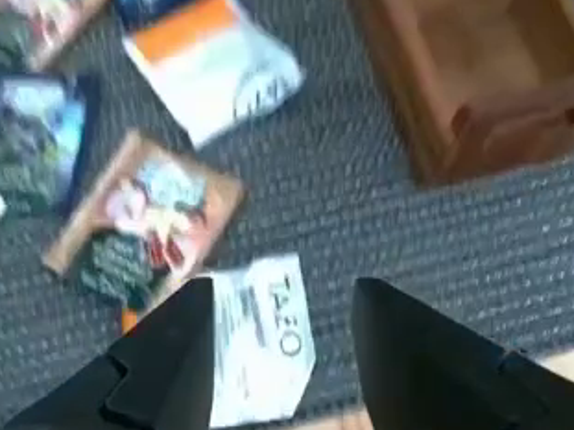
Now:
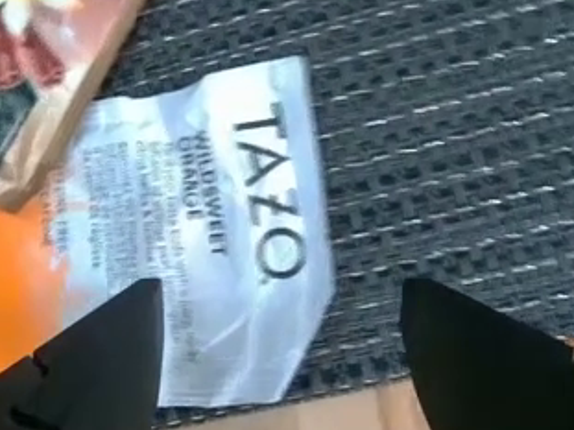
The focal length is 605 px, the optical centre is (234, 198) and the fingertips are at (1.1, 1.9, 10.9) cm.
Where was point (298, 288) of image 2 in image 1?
[298, 361]
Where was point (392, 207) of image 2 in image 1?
[341, 324]
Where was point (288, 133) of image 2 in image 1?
[291, 288]
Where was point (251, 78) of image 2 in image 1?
[274, 263]
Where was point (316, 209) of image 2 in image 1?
[306, 323]
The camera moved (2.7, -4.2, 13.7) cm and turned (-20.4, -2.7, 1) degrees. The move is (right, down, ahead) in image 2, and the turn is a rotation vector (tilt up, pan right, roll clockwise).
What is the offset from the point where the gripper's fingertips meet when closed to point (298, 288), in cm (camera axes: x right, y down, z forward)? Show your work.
Match in image 1: (298, 361)
Lens distortion: small
With the camera's turn undone = (298, 361) rotated by (20.4, 2.7, -1) degrees = (326, 141)
Shift in y = 141 - 288 = -147 px
Pixels from centre = 141 - 198 = -57 px
Depth = (focal length * move down - pixels from centre * move ahead) / shift = (605 * (-4.2) - (-57) * 13.7) / (-147) = (-2541 - (-780.9)) / (-147) = -1760.1 / (-147) = 12.0 cm
Right of the camera = (x - centre x) * depth / focal length = (298 - 234) * 12.0 / 605 = 1.3 cm
Down from the camera = (y - centre y) * depth / focal length = (288 - 198) * 12.0 / 605 = 1.8 cm
Offset = (right, down, depth) - fingertips = (1.3, 1.8, 12.0) - (1.1, 1.9, 10.9) = (0.2, -0.1, 1.1) cm
Between the fingers? maybe
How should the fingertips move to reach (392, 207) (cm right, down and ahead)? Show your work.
Match in image 1: (341, 324)
Lens distortion: small
With the camera's turn undone = (341, 324) rotated by (20.4, 2.7, -1) degrees = (370, 104)
Shift in y = 104 - 207 = -103 px
Pixels from centre = 104 - 198 = -94 px
Depth = (focal length * move down - pixels from centre * move ahead) / shift = (605 * (-4.2) - (-94) * 13.7) / (-103) = (-2541 - (-1287.8)) / (-103) = -1253.2 / (-103) = 12.2 cm
Right of the camera = (x - centre x) * depth / focal length = (392 - 234) * 12.2 / 605 = 3.2 cm
Down from the camera = (y - centre y) * depth / focal length = (207 - 198) * 12.2 / 605 = 0.2 cm
Offset = (right, down, depth) - fingertips = (3.2, 0.2, 12.2) - (1.1, 1.9, 10.9) = (2.1, -1.7, 1.3) cm
Between the fingers? no
